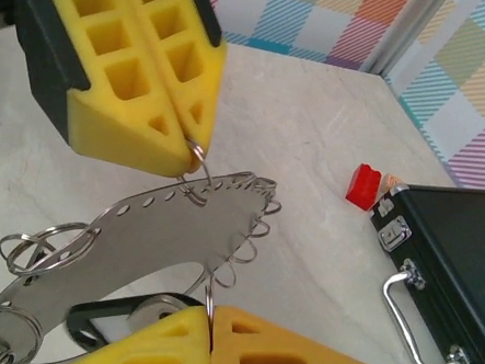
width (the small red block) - 3.5 centimetres
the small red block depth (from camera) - 55.9 centimetres
